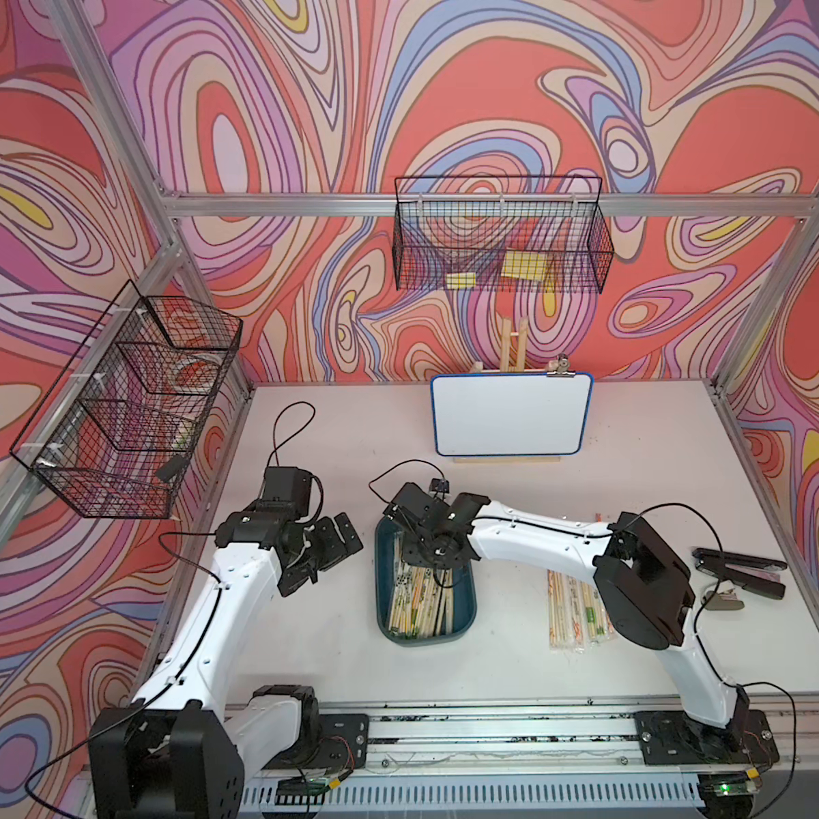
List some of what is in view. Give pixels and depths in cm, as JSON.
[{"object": "red green chopstick pack", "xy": [557, 585], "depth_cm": 90.2}, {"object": "metal binder clip", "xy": [560, 367], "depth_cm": 88.5}, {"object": "yellow note small", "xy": [467, 280], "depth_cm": 84.3}, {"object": "white board blue frame", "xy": [495, 414], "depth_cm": 96.4}, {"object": "wooden easel", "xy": [518, 365], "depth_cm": 91.3}, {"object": "yellow note large", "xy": [516, 264], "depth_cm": 91.1}]
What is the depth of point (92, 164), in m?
0.770
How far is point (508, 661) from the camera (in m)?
0.834
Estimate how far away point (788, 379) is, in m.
1.016
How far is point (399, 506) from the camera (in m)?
0.707
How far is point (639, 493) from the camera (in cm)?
104.2
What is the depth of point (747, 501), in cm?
103.3
